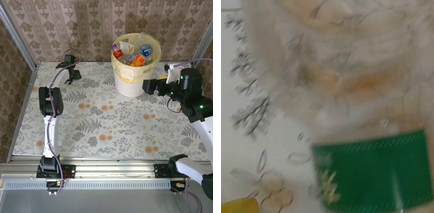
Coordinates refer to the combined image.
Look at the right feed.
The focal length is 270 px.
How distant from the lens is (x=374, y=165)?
64 millimetres

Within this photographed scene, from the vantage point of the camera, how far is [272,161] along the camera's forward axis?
11.2 cm

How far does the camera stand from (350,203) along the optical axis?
0.066 meters

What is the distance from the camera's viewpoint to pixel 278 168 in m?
0.112

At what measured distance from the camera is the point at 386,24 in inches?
4.30

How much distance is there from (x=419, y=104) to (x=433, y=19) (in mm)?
37

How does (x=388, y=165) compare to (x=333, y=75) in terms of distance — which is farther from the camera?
(x=333, y=75)

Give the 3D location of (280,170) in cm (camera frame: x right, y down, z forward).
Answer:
(-1.9, 2.6, 11.1)

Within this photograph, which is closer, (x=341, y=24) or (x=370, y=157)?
(x=370, y=157)

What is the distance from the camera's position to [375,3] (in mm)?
111

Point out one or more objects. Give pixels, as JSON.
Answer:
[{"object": "clear green-labelled bottle", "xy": [361, 70]}]

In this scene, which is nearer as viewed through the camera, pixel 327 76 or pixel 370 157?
pixel 370 157

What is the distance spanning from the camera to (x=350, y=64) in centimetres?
10.9

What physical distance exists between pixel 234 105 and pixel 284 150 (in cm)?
2.8

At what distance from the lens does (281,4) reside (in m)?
0.117

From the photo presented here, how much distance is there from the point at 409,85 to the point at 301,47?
4.8 cm

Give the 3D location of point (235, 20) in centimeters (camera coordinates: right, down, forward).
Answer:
(-3.8, -3.6, 11.7)

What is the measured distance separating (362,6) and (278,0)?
0.036m
